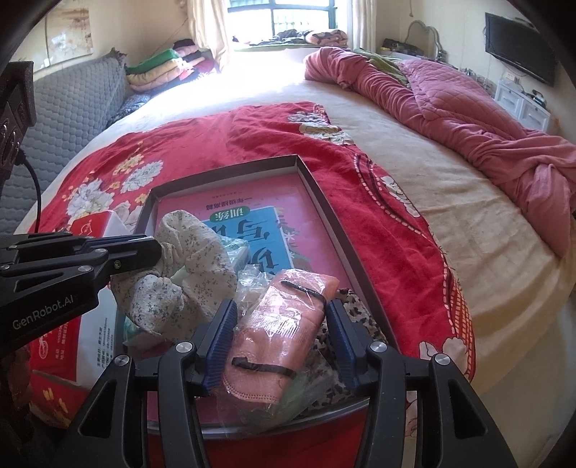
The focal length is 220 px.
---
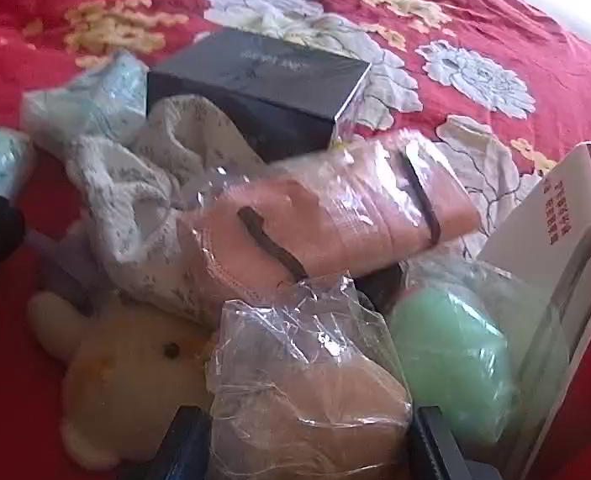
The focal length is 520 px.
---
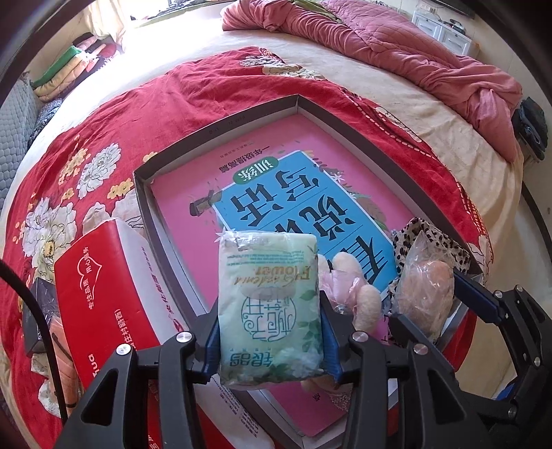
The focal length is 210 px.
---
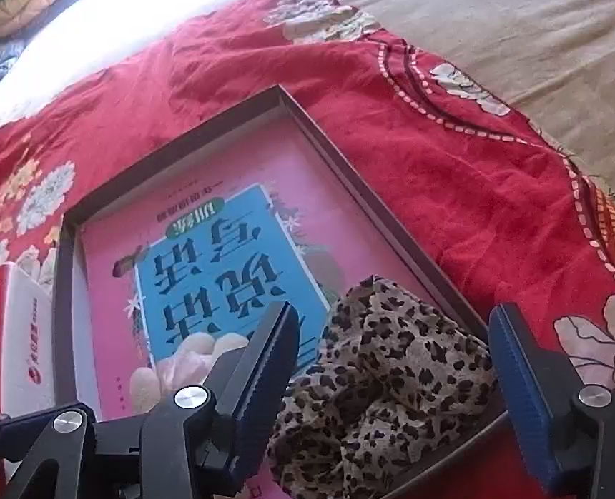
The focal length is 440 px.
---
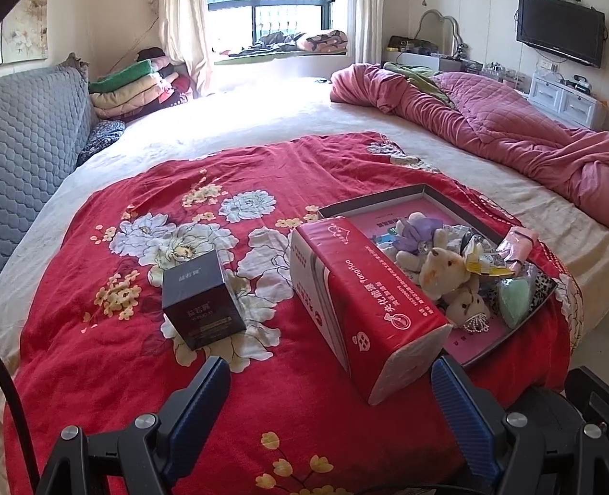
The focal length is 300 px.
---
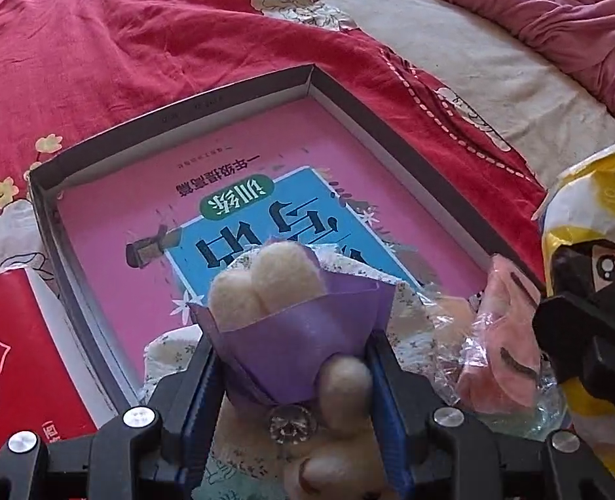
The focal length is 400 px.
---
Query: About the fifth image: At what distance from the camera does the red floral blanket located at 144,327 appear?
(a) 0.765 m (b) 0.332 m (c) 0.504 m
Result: (b) 0.332 m
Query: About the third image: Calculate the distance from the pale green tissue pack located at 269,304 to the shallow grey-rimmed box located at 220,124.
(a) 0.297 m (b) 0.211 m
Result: (b) 0.211 m
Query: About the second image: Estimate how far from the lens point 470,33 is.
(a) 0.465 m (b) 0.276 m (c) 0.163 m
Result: (a) 0.465 m
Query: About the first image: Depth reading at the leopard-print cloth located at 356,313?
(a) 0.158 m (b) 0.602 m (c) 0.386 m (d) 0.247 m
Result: (a) 0.158 m
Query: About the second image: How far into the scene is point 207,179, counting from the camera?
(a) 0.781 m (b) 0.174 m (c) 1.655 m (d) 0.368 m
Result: (b) 0.174 m
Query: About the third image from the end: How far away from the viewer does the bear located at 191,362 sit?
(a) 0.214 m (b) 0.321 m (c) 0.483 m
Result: (a) 0.214 m
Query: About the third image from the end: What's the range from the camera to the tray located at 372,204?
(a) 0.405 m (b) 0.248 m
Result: (b) 0.248 m
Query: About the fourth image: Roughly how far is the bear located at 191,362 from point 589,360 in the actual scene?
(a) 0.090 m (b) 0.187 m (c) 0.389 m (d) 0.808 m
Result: (b) 0.187 m
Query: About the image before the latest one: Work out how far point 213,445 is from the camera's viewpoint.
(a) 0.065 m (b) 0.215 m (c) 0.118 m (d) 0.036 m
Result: (b) 0.215 m
